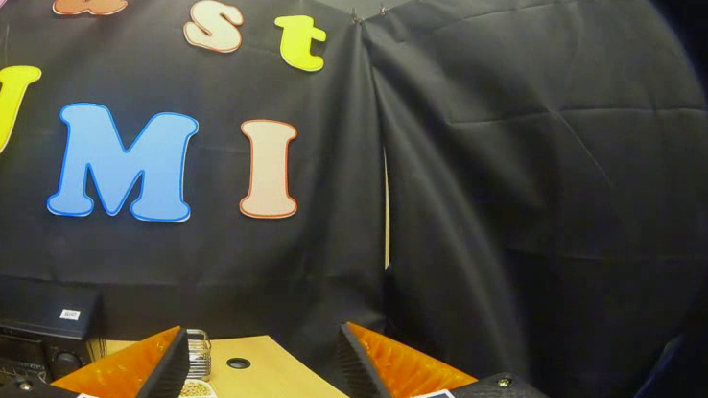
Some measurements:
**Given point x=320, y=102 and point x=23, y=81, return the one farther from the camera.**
point x=320, y=102

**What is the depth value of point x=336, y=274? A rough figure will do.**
852 millimetres

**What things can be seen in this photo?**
Colourful letters on black cloth, a light wooden surface, a black device at the left, a wire object and two gripper fingers with orange pads.

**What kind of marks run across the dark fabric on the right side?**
Creases and fold lines

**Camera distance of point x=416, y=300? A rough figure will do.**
855 millimetres

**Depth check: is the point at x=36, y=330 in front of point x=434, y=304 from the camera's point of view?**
yep

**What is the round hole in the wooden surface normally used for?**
Passing cables through

